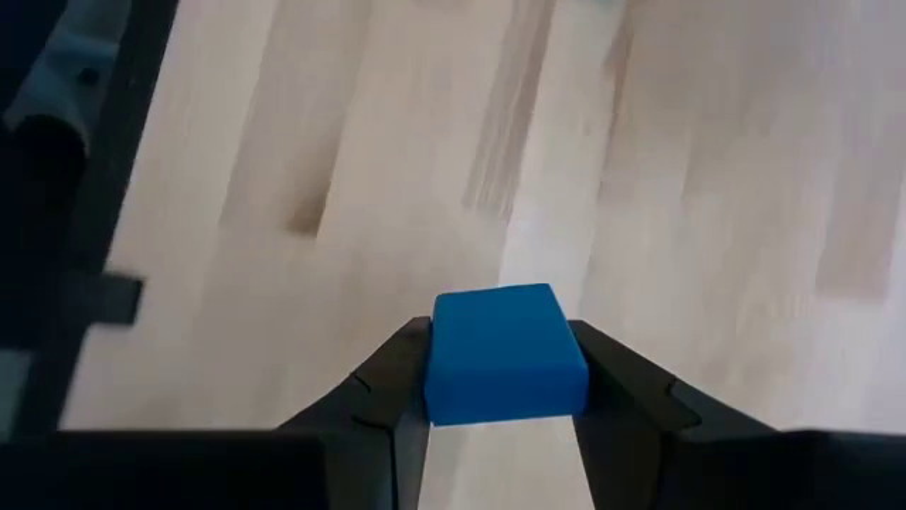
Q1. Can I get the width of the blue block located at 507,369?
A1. about 2.8 centimeters

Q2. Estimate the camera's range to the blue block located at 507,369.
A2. about 8.0 centimeters

